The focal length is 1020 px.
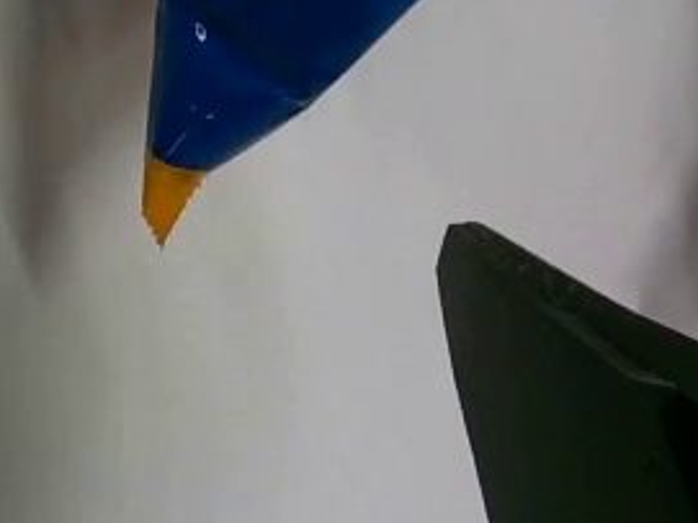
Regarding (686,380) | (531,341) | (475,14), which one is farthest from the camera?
(475,14)

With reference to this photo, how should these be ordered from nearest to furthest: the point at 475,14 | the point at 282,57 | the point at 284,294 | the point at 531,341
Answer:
the point at 531,341, the point at 282,57, the point at 284,294, the point at 475,14

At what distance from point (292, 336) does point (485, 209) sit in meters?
0.092

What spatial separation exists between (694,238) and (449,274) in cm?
34.5

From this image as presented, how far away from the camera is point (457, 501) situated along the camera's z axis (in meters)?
0.377

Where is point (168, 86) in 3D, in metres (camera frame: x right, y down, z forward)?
(-0.031, -0.030, 0.169)

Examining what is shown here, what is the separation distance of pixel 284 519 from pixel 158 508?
0.164 feet

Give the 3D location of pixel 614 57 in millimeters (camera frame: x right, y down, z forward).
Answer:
(98, -77, 389)

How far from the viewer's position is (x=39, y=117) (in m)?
0.215

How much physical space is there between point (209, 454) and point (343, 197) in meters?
0.081

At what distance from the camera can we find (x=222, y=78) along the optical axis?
16.6cm

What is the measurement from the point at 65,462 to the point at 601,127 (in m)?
0.241

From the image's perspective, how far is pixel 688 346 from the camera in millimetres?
102

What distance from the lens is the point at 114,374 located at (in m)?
0.249

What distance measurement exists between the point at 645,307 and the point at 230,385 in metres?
0.231

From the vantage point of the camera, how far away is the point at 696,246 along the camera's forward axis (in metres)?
0.476

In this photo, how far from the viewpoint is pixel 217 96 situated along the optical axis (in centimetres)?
16.8

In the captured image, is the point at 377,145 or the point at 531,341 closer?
the point at 531,341

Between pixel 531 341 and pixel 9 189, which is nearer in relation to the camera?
pixel 531 341

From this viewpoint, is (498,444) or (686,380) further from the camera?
(498,444)

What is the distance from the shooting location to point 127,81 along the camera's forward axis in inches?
9.06

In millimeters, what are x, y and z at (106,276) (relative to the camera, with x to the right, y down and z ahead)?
(-58, 4, 240)

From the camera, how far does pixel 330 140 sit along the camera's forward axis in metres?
0.286
